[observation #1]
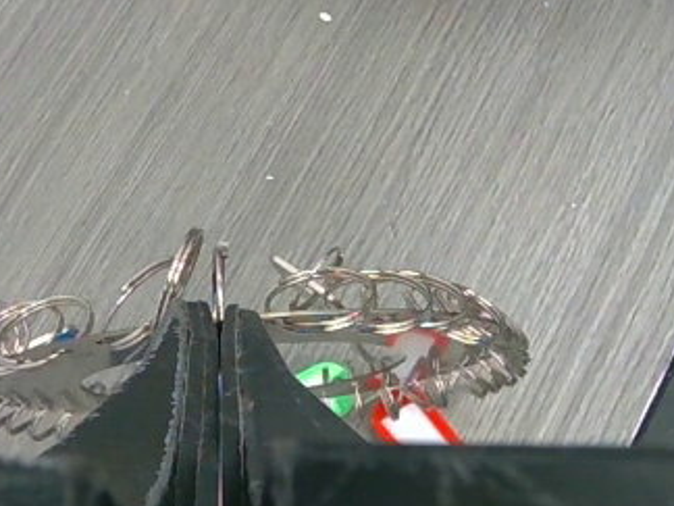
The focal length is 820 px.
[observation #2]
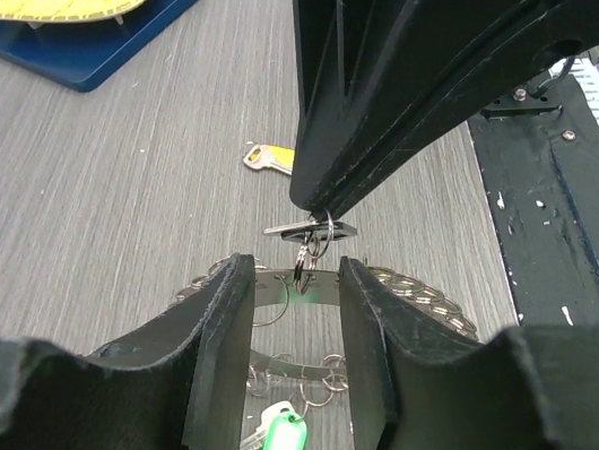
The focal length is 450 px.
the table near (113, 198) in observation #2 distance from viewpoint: 0.373 metres
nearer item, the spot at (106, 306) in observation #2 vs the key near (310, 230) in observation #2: the key near (310, 230) in observation #2
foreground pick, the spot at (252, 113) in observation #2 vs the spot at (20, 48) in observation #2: the spot at (252, 113) in observation #2
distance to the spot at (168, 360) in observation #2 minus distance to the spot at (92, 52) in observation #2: -0.420 metres
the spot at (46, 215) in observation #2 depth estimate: 0.370 metres
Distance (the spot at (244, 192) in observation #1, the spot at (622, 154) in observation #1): 0.156 metres
